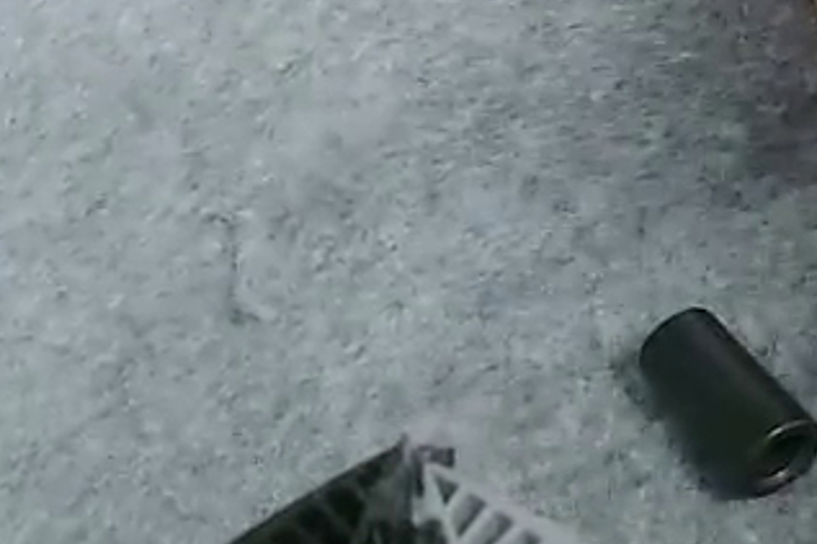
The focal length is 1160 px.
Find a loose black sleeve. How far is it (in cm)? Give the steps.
Pixel: (728, 403)
Edge pixels: (648, 337), (790, 483)
Size in the image = √((790 - 648)² + (483 - 337)²) = 204 px
Actual size ≈ 3.7 cm
Depth = focal length × actual size / size in the image = 1160 × 3.7 / 204 = 21.0 cm
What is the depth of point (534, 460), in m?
0.226
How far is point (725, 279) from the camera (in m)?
0.239
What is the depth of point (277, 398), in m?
0.261
